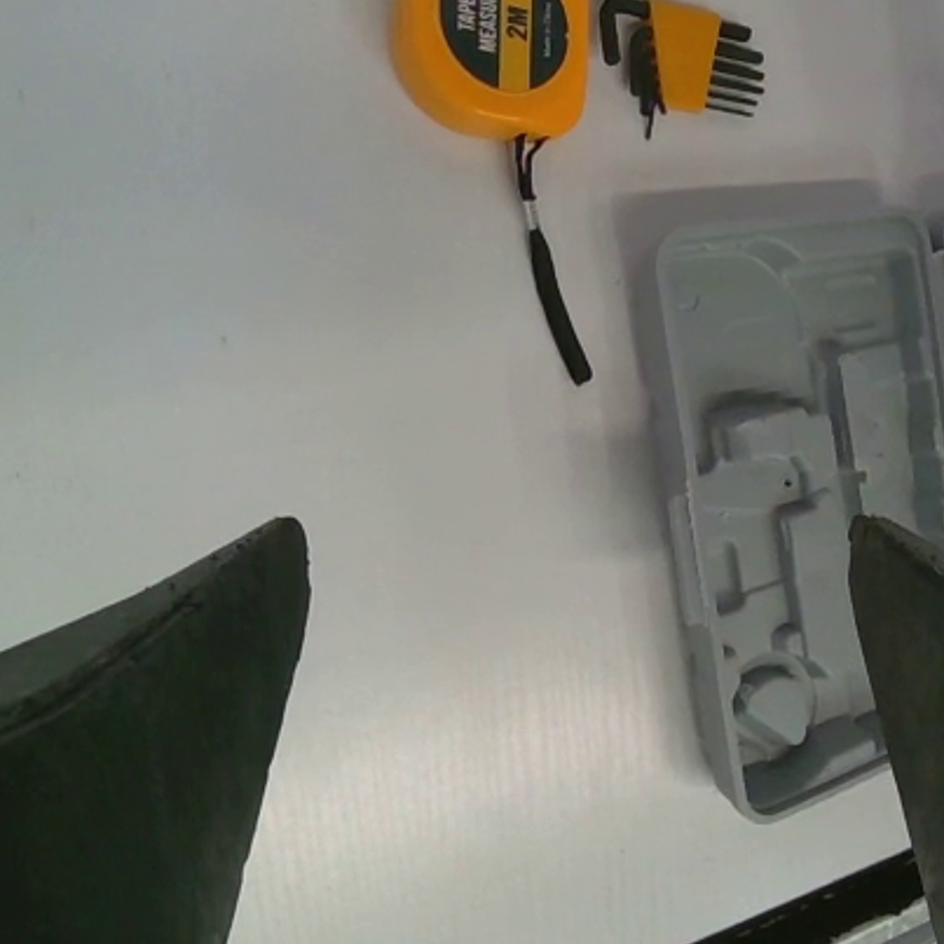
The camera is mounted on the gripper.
Prompt: need to line the fingers up with the tape measure at (493,5), which way, left or right?
Response: Left.

Prompt: For alignment with the grey tool case at (804,357), what lateral step should the arm take? A rough figure will do.
Response: 8cm right.

Prompt: Would a 20cm advance of the TCP along its approach vector fall short of the grey tool case at (804,357)? Write 1 for yes and 0 for no.
Response: 0

Prompt: What distance along the pointing axis separates the jaws from the tape measure at (493,5)? A rough figure will do.
Response: Approx. 18cm.

